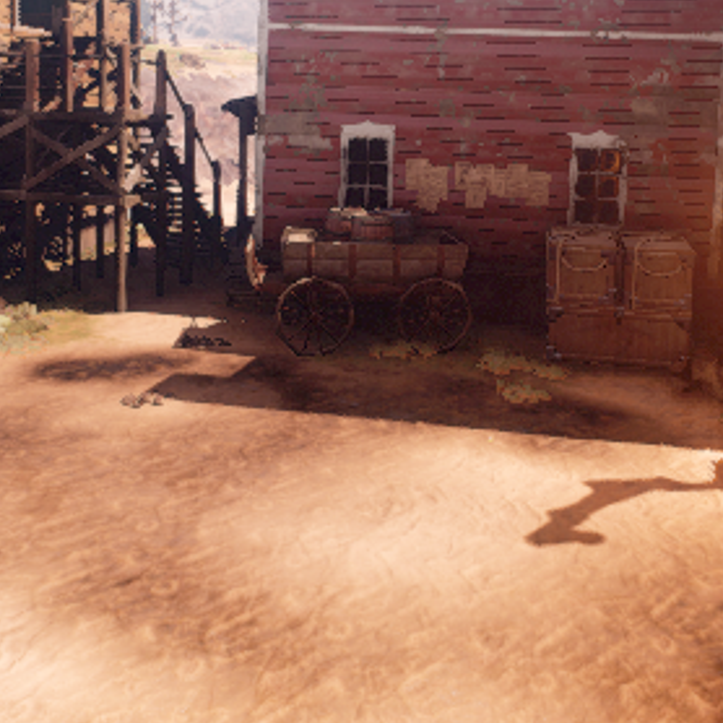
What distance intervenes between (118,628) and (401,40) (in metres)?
10.5

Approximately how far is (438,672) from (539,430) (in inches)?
175

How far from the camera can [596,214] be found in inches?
538

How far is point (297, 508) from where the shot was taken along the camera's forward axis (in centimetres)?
793

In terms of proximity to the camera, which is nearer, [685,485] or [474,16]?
[685,485]

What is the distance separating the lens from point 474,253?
14.3m

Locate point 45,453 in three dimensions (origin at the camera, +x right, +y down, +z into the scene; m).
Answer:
(-3.13, 0.82, 9.04)

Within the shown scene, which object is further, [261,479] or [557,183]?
[557,183]

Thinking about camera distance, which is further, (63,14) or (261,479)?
(63,14)

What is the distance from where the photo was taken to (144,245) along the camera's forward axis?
70.3 ft

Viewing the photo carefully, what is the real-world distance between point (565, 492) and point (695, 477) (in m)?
1.49

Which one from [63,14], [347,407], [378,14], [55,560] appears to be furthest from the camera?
[63,14]

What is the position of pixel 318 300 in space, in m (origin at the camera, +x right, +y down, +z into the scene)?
(-0.61, -1.01, 12.80)

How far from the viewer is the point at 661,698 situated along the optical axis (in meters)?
5.54

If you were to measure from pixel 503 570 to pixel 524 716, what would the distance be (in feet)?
5.28

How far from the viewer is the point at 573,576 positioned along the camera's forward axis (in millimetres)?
6838

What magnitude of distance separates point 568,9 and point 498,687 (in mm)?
10836

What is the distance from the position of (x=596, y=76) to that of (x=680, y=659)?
986 centimetres

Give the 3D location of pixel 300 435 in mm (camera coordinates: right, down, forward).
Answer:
(-624, 715, 9518)

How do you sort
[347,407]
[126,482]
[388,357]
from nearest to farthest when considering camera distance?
[126,482] → [347,407] → [388,357]

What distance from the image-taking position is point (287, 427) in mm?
9791

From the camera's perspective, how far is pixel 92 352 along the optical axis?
40.9 ft

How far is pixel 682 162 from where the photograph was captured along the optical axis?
13034 mm
